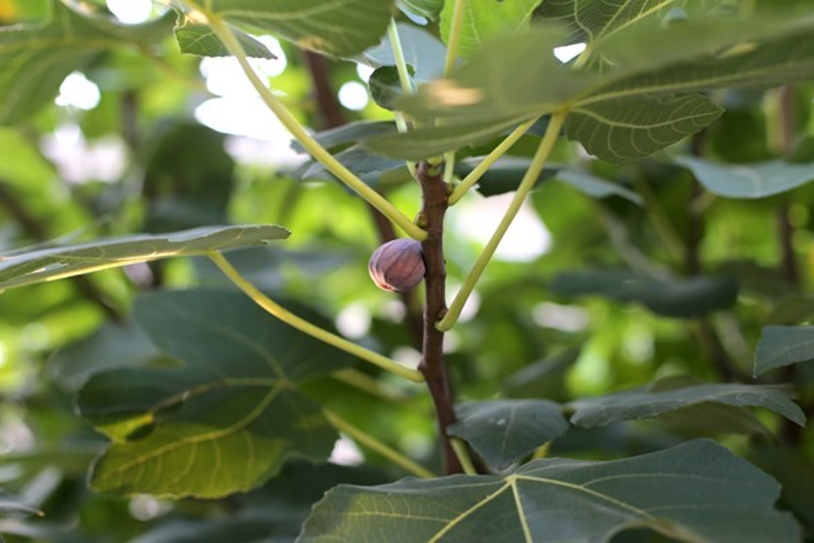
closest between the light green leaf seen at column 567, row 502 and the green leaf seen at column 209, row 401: the light green leaf
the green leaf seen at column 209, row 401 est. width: 7.2 inches
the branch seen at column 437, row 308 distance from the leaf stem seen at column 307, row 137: 4.6 inches
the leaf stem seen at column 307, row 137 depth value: 28.7 inches
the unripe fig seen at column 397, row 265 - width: 1.1 inches
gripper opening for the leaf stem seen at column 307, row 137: 0.2 inches
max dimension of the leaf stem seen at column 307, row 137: 6.1 inches
